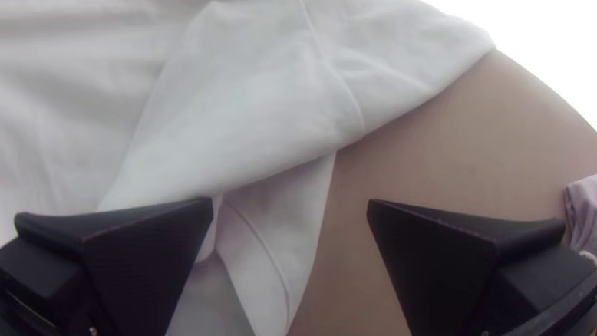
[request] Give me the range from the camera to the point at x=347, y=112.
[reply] around 4.9in
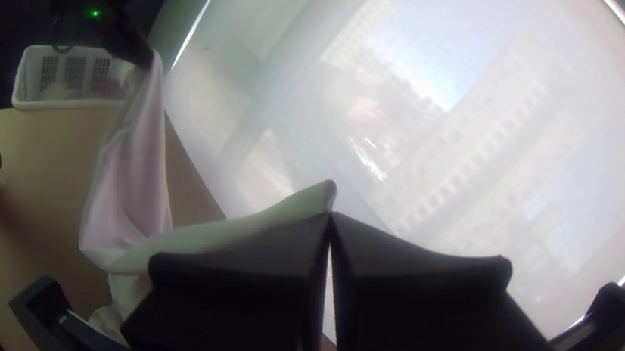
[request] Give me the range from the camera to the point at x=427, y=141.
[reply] around 23.5in
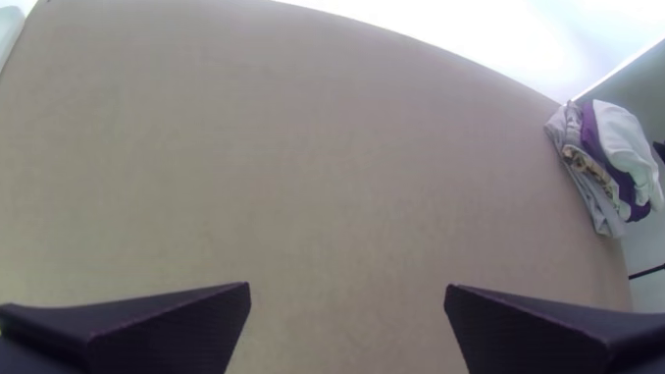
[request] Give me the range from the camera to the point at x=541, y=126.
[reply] around 24.2in
